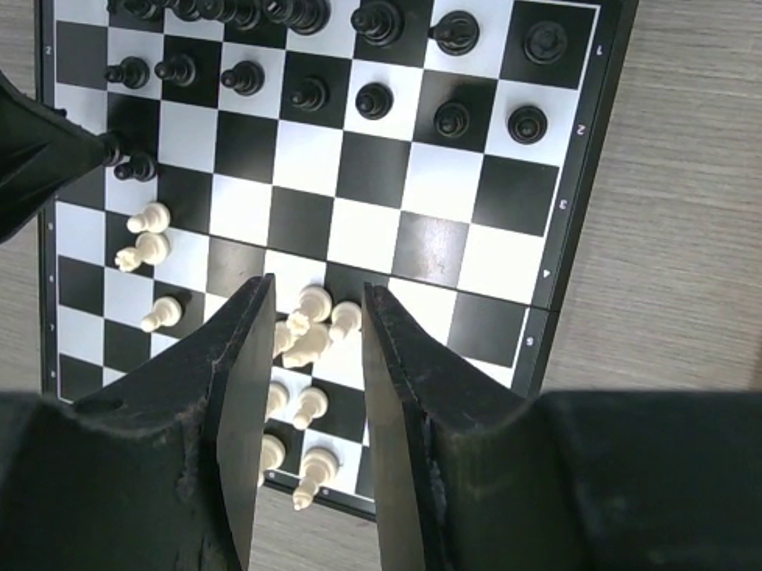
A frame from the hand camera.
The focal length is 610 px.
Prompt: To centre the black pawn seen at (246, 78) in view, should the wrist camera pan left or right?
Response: left

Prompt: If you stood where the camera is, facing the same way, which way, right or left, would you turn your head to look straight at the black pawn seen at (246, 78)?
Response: left

